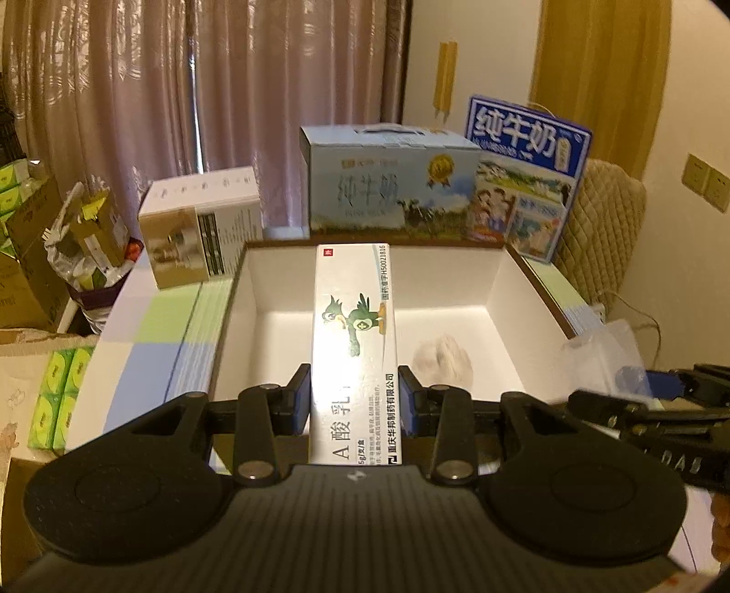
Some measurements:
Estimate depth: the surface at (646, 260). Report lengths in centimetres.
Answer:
74.2 centimetres.
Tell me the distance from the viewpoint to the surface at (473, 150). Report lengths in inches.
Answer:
19.3 inches.
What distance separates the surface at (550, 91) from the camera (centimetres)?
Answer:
53.5 centimetres.
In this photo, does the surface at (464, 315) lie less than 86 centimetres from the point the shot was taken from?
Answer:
Yes.
